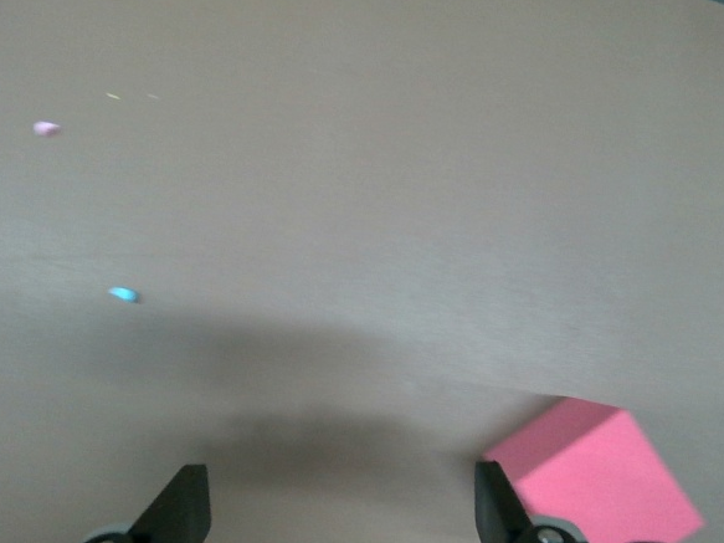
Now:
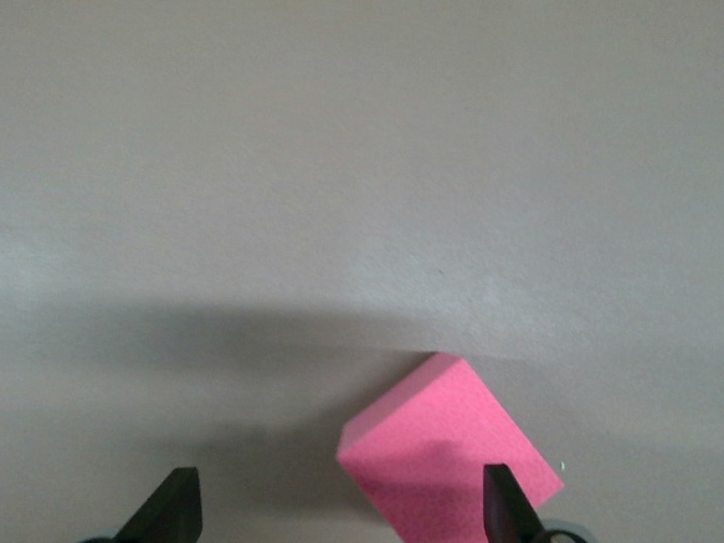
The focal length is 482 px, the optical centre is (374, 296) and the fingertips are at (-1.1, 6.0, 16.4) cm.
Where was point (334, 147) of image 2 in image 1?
[486, 214]
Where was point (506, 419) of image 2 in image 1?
[655, 463]
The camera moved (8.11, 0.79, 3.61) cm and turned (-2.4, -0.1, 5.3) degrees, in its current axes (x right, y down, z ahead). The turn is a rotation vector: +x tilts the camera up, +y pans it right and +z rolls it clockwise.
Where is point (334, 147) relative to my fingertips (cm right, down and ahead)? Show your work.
Match in image 1: (486, 214)
Lens distortion: small
With the camera's turn undone = (486, 214) rotated by (2.4, 0.1, -5.3) degrees = (479, 183)
Shift in x = 479 - 334 = 145 px
Pixels from centre = 479 - 374 = 105 px
Depth = (focal length * move right - pixels from centre * move ahead) / shift = (482 * 8.11 - 105 * 3.61) / 145 = (3909.02 - 379.05) / 145 = 3529.97 / 145 = 24.3 cm
Right of the camera = (x - centre x) * depth / focal length = (334 - 374) * 24.3 / 482 = -2.0 cm
Down from the camera = (y - centre y) * depth / focal length = (147 - 296) * 24.3 / 482 = -7.5 cm
From the fingertips = (right, down, depth) - fingertips = (-2.0, -7.5, 24.3) - (-1.1, 6.0, 16.4) = (-0.9, -13.5, 7.9) cm
Between the fingers? no
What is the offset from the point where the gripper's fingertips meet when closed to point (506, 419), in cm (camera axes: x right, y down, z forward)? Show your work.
Match in image 1: (655, 463)
Lens distortion: small
With the camera's turn undone = (655, 463) rotated by (2.4, 0.1, -5.3) degrees = (666, 415)
Shift in x = 666 - 506 = 160 px
Pixels from centre = 666 - 374 = 292 px
Depth = (focal length * move right - pixels from centre * move ahead) / shift = (482 * 8.11 - 292 * 3.61) / 160 = (3909.02 - 1054.12) / 160 = 2854.9 / 160 = 17.8 cm
Right of the camera = (x - centre x) * depth / focal length = (506 - 374) * 17.8 / 482 = 4.9 cm
Down from the camera = (y - centre y) * depth / focal length = (419 - 296) * 17.8 / 482 = 4.5 cm
From the fingertips = (right, down, depth) - fingertips = (4.9, 4.5, 17.8) - (-1.1, 6.0, 16.4) = (6.0, -1.5, 1.4) cm
Between the fingers? no
